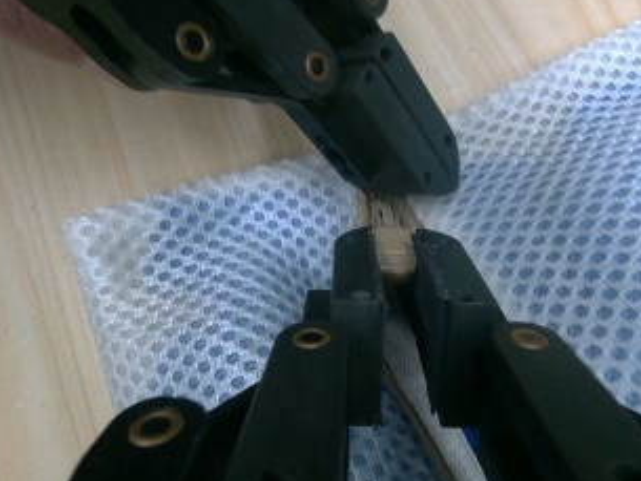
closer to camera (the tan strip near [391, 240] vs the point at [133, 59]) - The point at [133, 59].
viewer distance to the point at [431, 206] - 4 inches.
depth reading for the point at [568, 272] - 4 inches.
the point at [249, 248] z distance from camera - 5 inches.
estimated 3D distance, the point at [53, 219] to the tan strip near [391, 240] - 4 inches.
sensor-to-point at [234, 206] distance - 5 inches.
